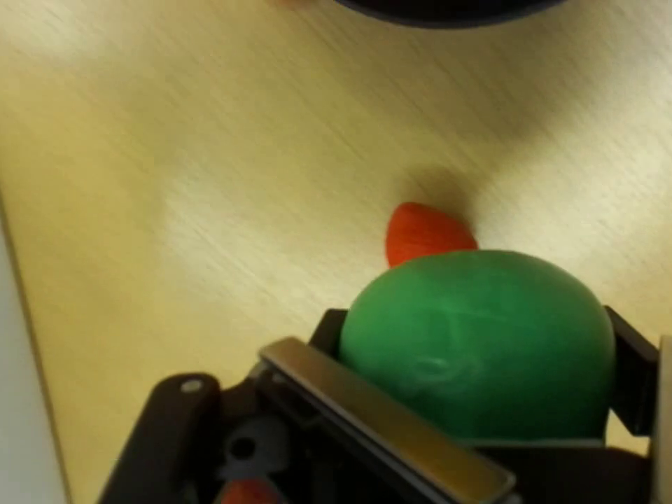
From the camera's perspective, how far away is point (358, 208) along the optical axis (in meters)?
0.275

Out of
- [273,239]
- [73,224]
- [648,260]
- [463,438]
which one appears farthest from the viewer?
[73,224]

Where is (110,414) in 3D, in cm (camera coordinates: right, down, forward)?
(-17.4, 12.6, 41.0)

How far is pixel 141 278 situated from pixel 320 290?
121 millimetres

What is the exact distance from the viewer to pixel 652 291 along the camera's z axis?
0.250 m

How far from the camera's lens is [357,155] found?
26.1 cm

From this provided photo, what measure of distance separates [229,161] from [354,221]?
2.97 inches

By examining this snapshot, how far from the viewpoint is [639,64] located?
0.692 ft

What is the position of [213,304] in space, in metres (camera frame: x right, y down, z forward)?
(-0.077, 0.034, 0.333)

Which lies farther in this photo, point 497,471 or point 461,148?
point 461,148

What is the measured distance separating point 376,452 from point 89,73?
0.282 meters

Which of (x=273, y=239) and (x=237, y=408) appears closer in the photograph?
(x=237, y=408)

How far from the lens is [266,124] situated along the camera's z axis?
0.268m

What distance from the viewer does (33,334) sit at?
15.55 inches

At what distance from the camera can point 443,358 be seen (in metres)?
0.108

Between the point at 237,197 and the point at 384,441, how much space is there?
227 mm

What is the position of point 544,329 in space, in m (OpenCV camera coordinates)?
(0.046, 0.017, 0.110)

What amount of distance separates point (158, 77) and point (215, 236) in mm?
91

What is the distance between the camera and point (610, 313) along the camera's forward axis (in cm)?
15.4

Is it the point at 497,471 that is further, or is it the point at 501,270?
the point at 501,270

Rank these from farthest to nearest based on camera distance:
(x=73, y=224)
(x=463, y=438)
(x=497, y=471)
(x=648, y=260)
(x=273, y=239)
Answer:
(x=73, y=224)
(x=273, y=239)
(x=648, y=260)
(x=463, y=438)
(x=497, y=471)

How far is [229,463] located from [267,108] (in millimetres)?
196

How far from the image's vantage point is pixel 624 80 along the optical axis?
214mm
